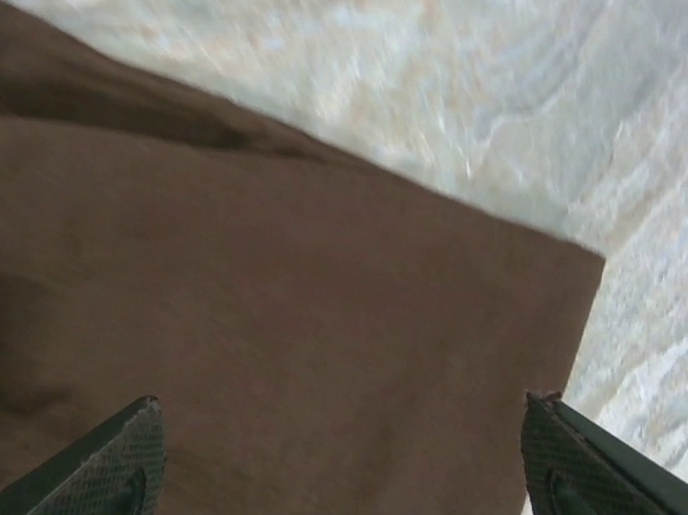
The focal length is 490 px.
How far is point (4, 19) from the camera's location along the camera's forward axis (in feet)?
0.756

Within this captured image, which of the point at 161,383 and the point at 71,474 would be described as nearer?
the point at 71,474

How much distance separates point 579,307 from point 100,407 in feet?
0.857

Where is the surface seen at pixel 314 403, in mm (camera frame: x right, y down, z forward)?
(-16, 76, 257)

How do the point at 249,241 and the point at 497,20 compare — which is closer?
the point at 249,241

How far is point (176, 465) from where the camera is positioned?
24.2 centimetres

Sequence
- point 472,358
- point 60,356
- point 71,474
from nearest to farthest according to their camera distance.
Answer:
1. point 71,474
2. point 60,356
3. point 472,358

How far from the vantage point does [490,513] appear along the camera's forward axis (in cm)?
25.0

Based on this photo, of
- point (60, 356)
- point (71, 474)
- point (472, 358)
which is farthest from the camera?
point (472, 358)

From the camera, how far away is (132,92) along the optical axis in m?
0.242

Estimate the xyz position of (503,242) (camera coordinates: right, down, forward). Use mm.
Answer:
(91, -9, 282)

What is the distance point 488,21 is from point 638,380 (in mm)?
235

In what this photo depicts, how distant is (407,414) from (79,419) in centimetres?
16.4

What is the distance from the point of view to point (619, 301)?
29.6cm

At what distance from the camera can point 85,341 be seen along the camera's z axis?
9.33 inches

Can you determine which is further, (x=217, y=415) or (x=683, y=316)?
(x=683, y=316)

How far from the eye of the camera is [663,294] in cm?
30.1

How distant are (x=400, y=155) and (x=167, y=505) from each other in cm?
22.1

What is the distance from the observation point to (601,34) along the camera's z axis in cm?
31.0

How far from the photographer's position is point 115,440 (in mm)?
75

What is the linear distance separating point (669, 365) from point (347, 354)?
0.197m

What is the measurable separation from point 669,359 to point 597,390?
0.051 m

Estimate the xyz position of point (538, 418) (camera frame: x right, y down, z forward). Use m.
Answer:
(0.035, 0.029, 0.089)
